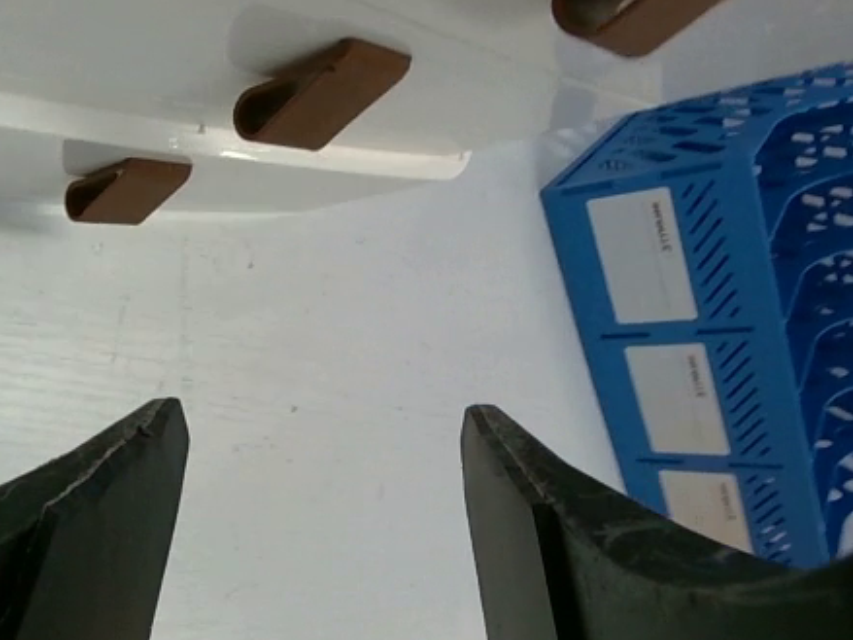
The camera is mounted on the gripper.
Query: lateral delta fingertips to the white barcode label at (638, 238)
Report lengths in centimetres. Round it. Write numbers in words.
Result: Eighteen centimetres right
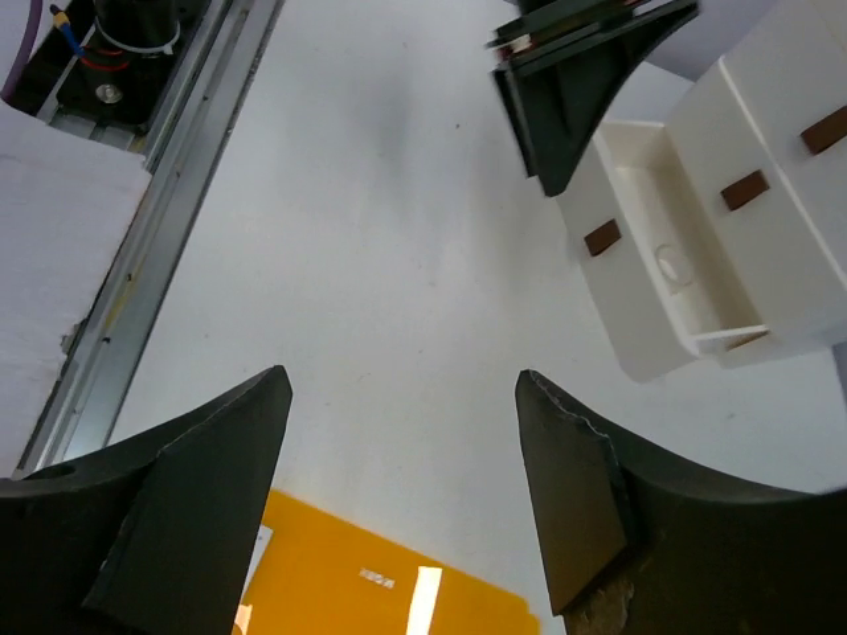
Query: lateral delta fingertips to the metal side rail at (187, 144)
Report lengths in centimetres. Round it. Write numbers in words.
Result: Twenty centimetres left
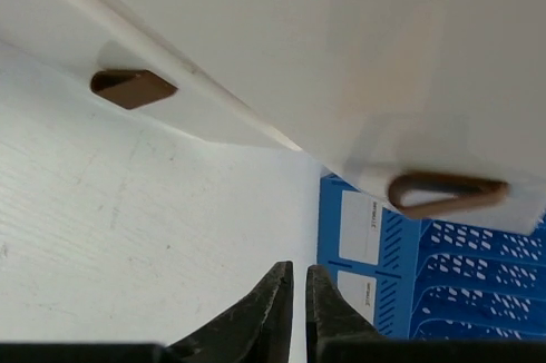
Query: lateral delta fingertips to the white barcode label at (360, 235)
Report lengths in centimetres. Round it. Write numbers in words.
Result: Six centimetres right
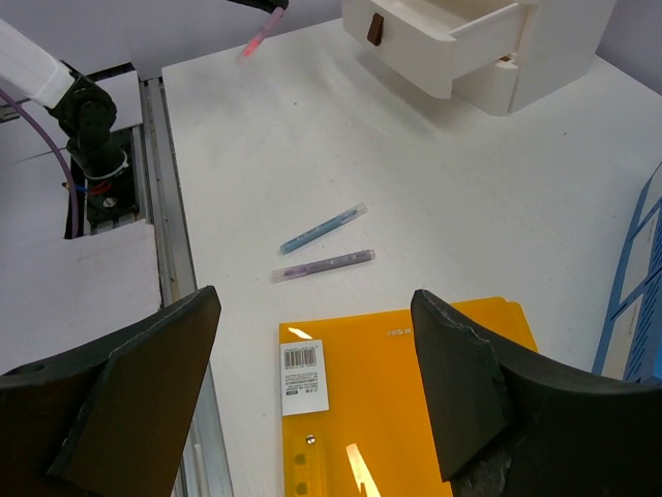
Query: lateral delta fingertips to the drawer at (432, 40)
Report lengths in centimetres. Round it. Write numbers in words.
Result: Twelve centimetres right
